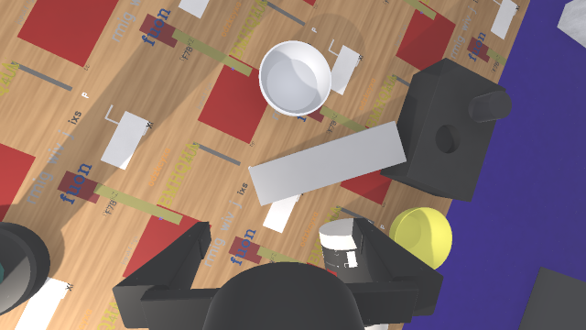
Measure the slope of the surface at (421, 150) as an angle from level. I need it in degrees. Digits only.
1
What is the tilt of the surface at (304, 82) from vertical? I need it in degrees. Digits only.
90
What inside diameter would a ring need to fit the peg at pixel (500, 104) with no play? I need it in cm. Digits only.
3.1
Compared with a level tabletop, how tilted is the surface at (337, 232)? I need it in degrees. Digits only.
89
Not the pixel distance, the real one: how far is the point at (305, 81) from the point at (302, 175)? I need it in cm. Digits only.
11.6
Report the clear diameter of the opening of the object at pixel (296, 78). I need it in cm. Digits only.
7.9
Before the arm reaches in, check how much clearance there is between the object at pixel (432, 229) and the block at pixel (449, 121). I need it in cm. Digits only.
2.1
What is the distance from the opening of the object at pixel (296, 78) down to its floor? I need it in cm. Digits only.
2.3
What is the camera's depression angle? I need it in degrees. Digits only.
79
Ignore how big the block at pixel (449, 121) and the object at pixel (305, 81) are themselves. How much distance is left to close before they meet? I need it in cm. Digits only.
11.0
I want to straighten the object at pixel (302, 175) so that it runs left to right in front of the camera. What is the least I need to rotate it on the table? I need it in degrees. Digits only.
18
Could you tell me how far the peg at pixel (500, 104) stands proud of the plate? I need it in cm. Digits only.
2.5
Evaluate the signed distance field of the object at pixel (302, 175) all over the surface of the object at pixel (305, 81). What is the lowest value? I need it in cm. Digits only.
3.8
